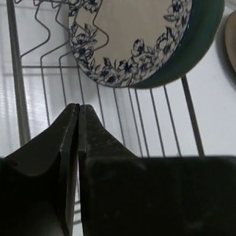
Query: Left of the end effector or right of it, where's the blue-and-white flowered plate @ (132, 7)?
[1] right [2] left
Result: [1]
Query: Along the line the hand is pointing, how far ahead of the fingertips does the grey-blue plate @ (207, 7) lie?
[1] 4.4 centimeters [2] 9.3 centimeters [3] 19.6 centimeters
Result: [3]
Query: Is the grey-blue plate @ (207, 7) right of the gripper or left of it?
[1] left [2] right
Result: [2]
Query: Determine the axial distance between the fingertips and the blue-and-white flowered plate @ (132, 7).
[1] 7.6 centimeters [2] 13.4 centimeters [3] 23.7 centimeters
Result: [3]
